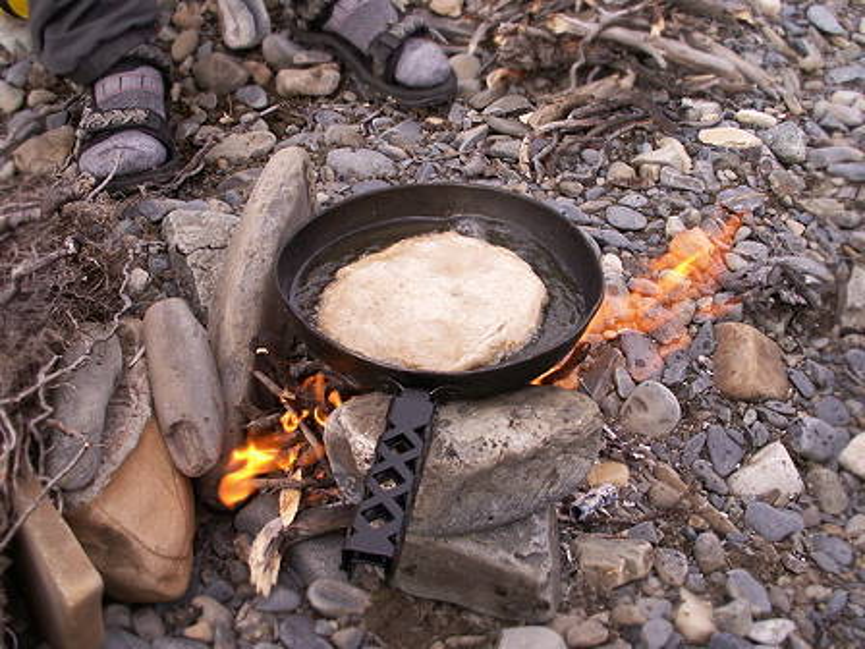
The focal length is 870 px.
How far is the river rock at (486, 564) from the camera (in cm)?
64.4
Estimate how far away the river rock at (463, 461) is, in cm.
70.6
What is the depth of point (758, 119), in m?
1.285
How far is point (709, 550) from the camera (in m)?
0.653
